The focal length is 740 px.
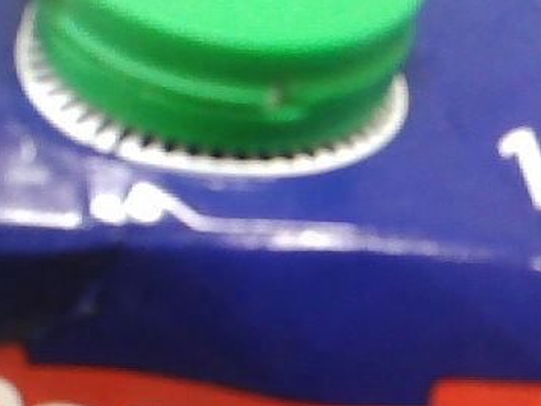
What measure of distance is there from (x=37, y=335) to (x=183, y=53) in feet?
0.07

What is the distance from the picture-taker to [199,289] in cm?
4.9

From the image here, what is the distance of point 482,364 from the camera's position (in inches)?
2.02

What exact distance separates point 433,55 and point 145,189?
26 millimetres

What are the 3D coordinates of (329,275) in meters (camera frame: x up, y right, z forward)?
(-0.005, 0.004, 0.048)

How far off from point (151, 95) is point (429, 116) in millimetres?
20

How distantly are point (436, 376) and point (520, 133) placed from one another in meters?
0.02

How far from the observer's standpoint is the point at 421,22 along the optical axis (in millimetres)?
63

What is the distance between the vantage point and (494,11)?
0.212 ft

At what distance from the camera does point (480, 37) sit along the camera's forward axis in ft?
0.20

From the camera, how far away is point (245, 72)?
0.05 metres

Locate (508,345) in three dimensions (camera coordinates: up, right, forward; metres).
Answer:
(-0.010, 0.016, 0.051)

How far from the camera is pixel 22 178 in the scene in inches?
1.93

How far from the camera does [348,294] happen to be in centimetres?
4.9

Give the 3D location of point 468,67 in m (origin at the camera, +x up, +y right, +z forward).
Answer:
(0.011, 0.015, 0.060)

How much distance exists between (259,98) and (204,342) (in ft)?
0.06

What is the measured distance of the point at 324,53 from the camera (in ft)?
0.16

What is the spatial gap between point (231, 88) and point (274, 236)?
0.01m
